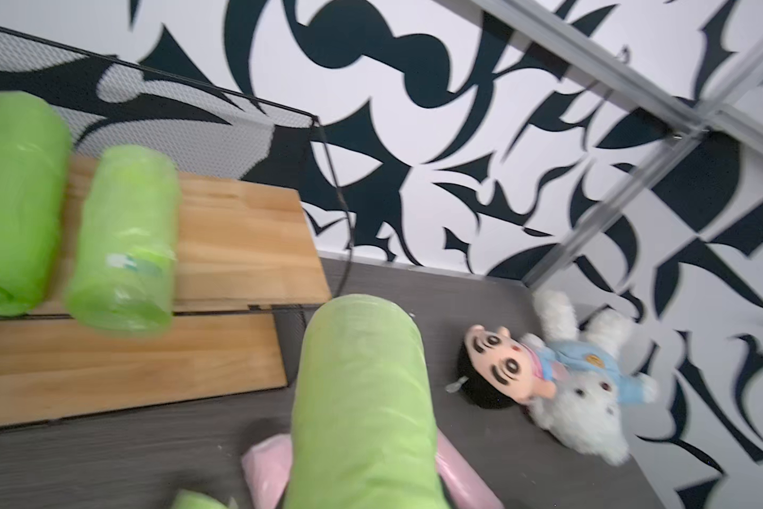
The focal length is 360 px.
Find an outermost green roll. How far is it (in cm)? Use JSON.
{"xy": [124, 276], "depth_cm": 21.7}
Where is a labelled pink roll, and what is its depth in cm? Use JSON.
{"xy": [269, 458], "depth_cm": 34.0}
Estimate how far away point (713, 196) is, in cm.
63.1
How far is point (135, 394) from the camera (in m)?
0.356
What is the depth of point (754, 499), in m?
0.559
